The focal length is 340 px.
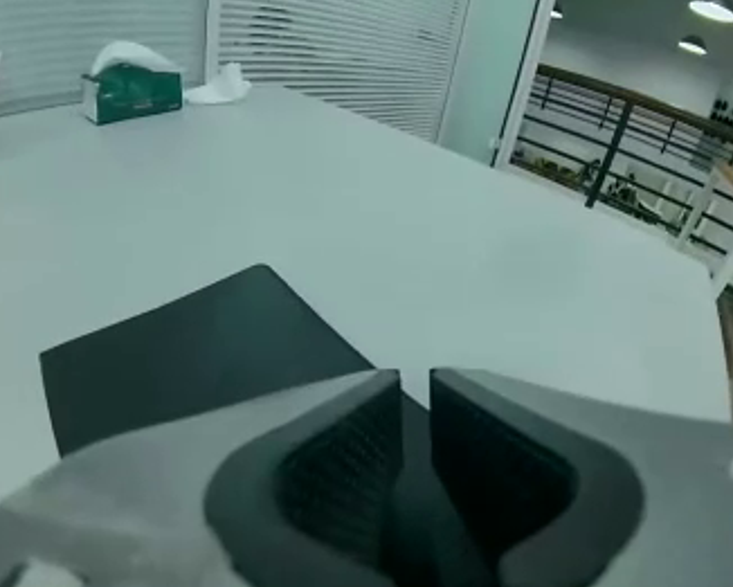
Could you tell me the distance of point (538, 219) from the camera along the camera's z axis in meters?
0.368

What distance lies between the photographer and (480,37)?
47.21 inches

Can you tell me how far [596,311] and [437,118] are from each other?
1.333 meters

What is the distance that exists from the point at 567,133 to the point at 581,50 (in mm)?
2355

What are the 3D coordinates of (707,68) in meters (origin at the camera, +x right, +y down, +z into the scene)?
(3.605, -2.106, 1.985)

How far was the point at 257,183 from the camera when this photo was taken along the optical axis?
0.347m

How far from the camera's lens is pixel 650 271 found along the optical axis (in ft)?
1.001

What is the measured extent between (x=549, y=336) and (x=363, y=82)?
1.017 metres

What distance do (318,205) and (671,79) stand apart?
14.725 feet

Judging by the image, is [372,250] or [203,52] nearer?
[372,250]

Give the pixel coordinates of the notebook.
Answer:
[194,358]

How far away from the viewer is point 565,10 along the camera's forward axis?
2685 millimetres

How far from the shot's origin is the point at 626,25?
233.1 cm

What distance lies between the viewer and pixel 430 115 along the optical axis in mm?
1289

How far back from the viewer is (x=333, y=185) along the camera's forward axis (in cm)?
36.6

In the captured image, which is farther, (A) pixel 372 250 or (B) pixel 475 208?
(B) pixel 475 208

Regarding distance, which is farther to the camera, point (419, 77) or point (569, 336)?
point (419, 77)

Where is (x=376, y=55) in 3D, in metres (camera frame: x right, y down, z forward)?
(0.019, -0.754, 0.903)
